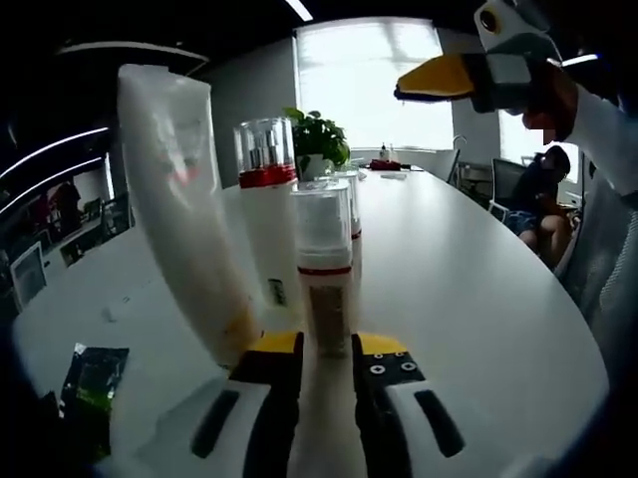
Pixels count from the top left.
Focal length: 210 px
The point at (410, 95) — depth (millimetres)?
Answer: Maybe 98 millimetres.
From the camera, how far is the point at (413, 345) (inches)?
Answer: 5.5 inches from the camera.
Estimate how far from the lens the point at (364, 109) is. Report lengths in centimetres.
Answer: Its depth is about 200.7 centimetres.
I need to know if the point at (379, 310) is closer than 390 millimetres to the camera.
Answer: Yes.
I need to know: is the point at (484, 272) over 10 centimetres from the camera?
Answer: Yes.
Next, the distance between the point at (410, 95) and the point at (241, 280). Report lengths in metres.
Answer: Best guess: 0.148 metres.
